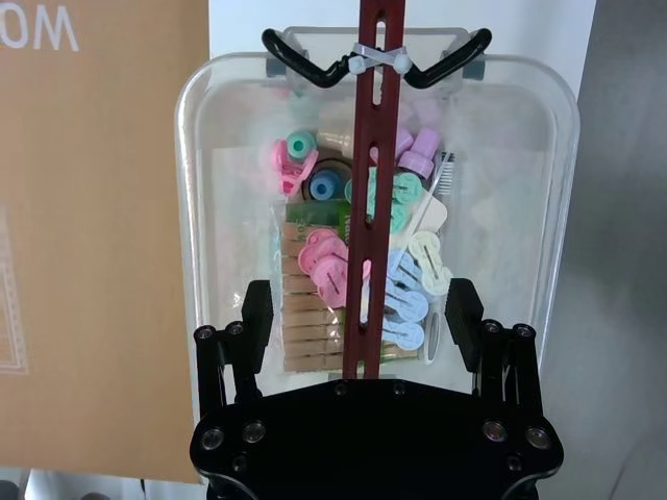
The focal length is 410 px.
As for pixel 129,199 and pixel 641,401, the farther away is pixel 641,401.
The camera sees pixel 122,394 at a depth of 468 millimetres.
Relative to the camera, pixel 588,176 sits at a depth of 834 millimetres.
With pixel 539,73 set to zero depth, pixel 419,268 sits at 149 millimetres.
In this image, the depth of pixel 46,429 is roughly 485 millimetres.
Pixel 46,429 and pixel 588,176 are 1007 millimetres apart.
